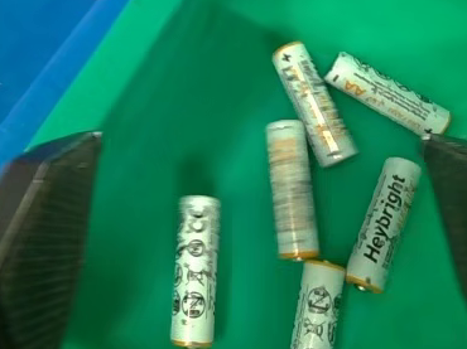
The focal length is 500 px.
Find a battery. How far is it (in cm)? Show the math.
Location: (375, 247)
Endpoints: (361, 289), (404, 159)
Apparent span = √((404 - 361)² + (289 - 159)²) = 137 px
Actual span ≈ 4.9 cm
Distance from the camera = focal length · actual span / apparent span = 500 · 4.9 / 137 = 17.9 cm
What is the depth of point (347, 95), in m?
0.199
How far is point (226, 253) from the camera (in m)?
0.178
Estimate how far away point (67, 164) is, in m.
0.079
